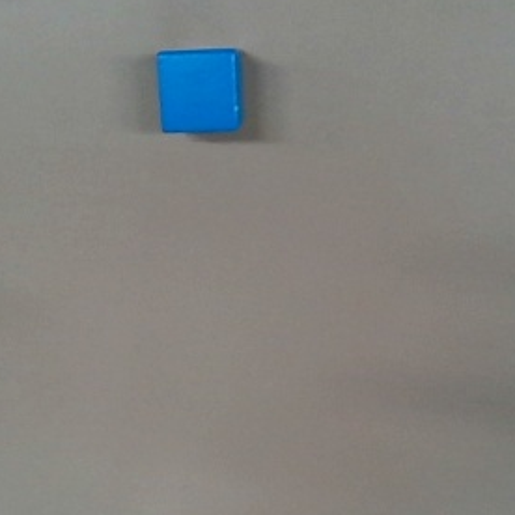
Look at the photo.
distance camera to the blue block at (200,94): 45.2 centimetres.
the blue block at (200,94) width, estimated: 5.5 centimetres.
